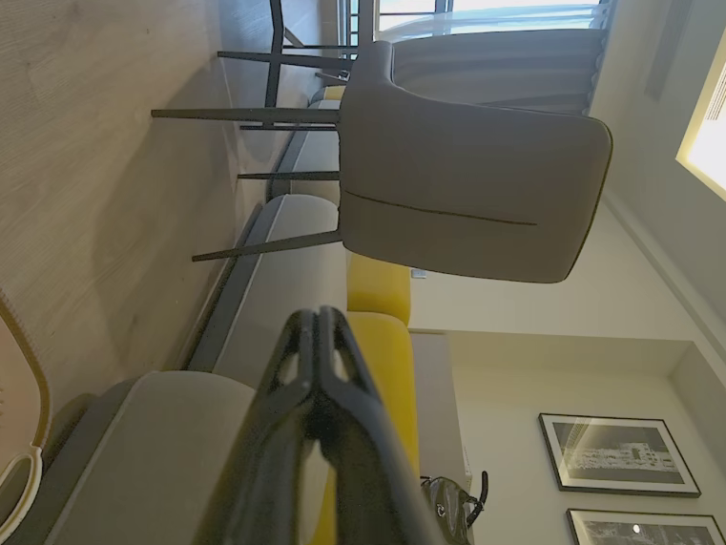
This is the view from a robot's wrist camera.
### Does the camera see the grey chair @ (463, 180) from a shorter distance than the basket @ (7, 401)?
No.

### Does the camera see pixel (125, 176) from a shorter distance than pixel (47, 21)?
No.

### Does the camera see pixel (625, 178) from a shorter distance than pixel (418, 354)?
No.

